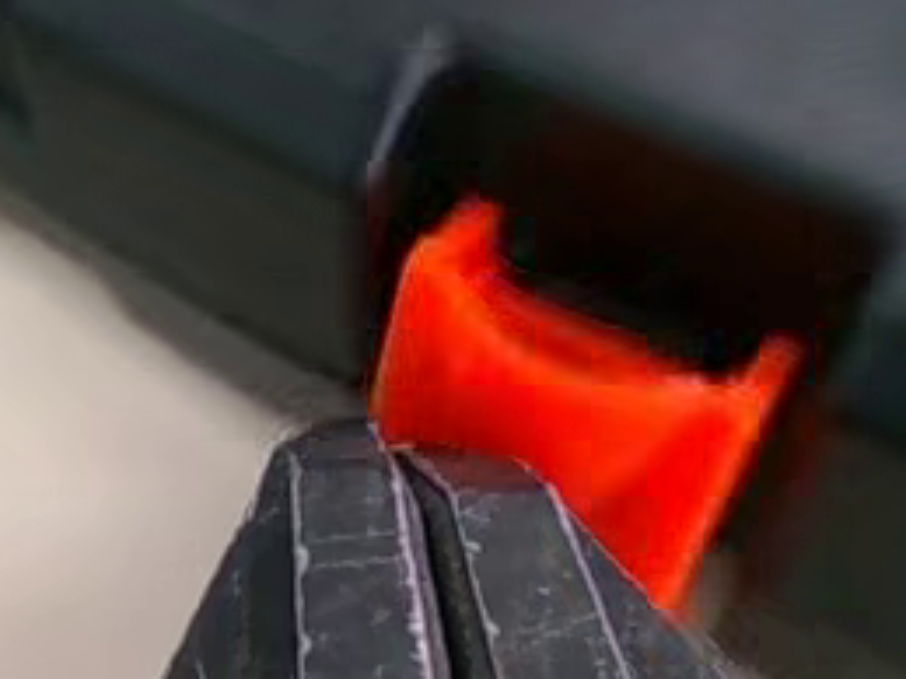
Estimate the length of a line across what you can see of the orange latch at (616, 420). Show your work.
True span ≈ 2.9 cm
Endpoints: (392, 311), (738, 479)
Apparent span = √((738 - 392)² + (479 - 311)²) = 385 px
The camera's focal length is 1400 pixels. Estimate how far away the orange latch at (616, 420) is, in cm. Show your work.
Distance = focal length · true span / apparent span = 1400 · 2.9 / 385 = 10.5 cm
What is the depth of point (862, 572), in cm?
10.6
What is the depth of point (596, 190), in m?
0.106
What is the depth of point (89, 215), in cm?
14.7
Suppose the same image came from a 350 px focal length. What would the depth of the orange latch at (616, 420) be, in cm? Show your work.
Distance = focal length · true span / apparent span = 350 · 2.9 / 385 = 2.6 cm
